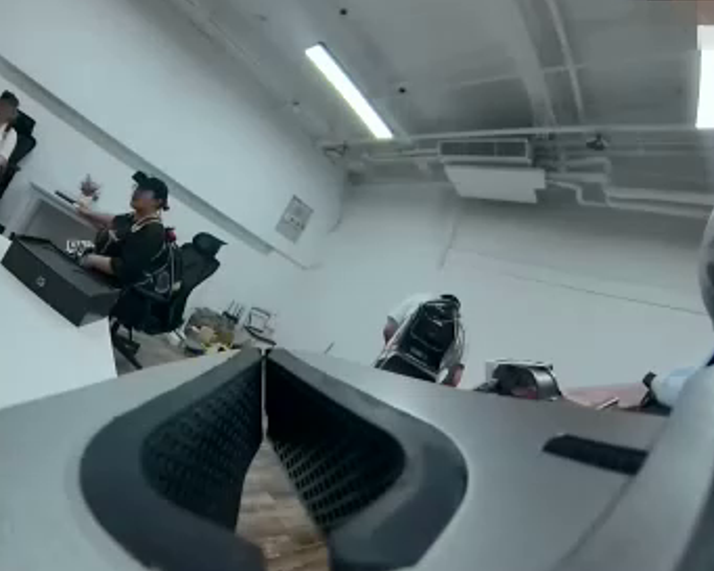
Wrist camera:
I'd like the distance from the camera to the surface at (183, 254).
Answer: 6.0 feet
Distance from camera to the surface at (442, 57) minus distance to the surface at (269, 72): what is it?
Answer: -1.5 feet
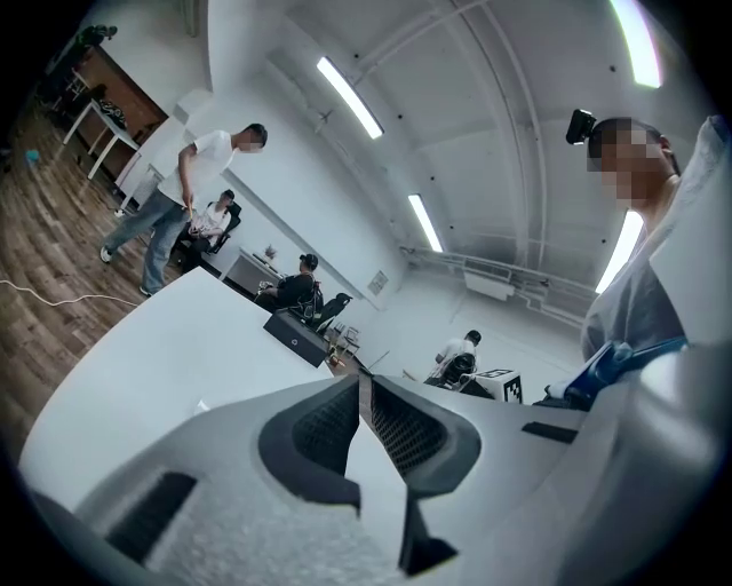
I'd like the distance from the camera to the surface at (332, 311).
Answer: 6.6 feet
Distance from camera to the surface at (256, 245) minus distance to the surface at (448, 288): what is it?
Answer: -3.8 feet
